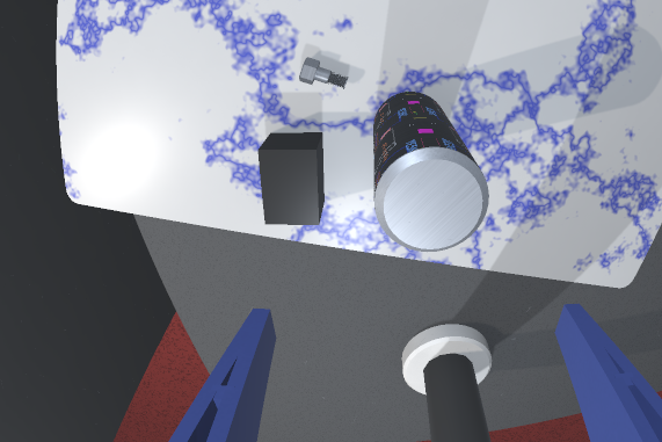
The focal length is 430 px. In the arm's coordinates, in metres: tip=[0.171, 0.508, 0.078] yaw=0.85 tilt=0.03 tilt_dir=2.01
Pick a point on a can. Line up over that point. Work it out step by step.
Can: pixel (424, 175)
Going straight down, the gripper lands at: (398, 172)
Offset right in the image ~ 0.011 m
Offset up in the image ~ -0.001 m
Image right, in the arm's axes = (cos(yaw), sin(yaw)) = (cos(0.85), sin(0.85)) = (0.660, 0.751)
Image up, in the arm's axes = (-sin(yaw), cos(yaw)) = (-0.751, 0.660)
Move = offset right * image right + offset up * image up = 0.011 * (0.660, 0.751) + (-0.001) * (-0.751, 0.660) = (0.008, 0.008) m
Target = tip + move = (0.171, 0.508) + (0.008, 0.008) = (0.179, 0.516) m
Distance to move = sqrt(0.008**2 + 0.008**2) = 0.011 m
Lined up before the move (within 0.02 m)? 0.011 < 0.02, so yes
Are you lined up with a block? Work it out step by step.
Block: pixel (292, 178)
Going straight down, the gripper lands at: (398, 172)
Offset right in the image ~ -0.066 m
Offset up in the image ~ -0.040 m
Image right, in the arm's axes = (cos(yaw), sin(yaw)) = (cos(0.85), sin(0.85)) = (0.660, 0.751)
Image up, in the arm's axes = (-sin(yaw), cos(yaw)) = (-0.751, 0.660)
Move = offset right * image right + offset up * image up = -0.066 * (0.660, 0.751) + (-0.040) * (-0.751, 0.660) = (-0.014, -0.076) m
Target = tip + move = (0.171, 0.508) + (-0.014, -0.076) = (0.157, 0.432) m
Distance to move = sqrt((-0.014)**2 + (-0.076)**2) = 0.077 m
Lined up (within 0.02 m)? 0.077 >= 0.02, so no
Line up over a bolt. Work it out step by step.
Bolt: pixel (319, 74)
Going straight down, the gripper lands at: (398, 172)
Offset right in the image ~ -0.047 m
Offset up in the image ~ 0.025 m
Image right, in the arm's axes = (cos(yaw), sin(yaw)) = (cos(0.85), sin(0.85)) = (0.660, 0.751)
Image up, in the arm's axes = (-sin(yaw), cos(yaw)) = (-0.751, 0.660)
Move = offset right * image right + offset up * image up = -0.047 * (0.660, 0.751) + 0.025 * (-0.751, 0.660) = (-0.050, -0.019) m
Target = tip + move = (0.171, 0.508) + (-0.050, -0.019) = (0.121, 0.489) m
Distance to move = sqrt((-0.050)**2 + (-0.019)**2) = 0.053 m
Lined up before the move (within 0.02 m)? 0.053 >= 0.02, so no
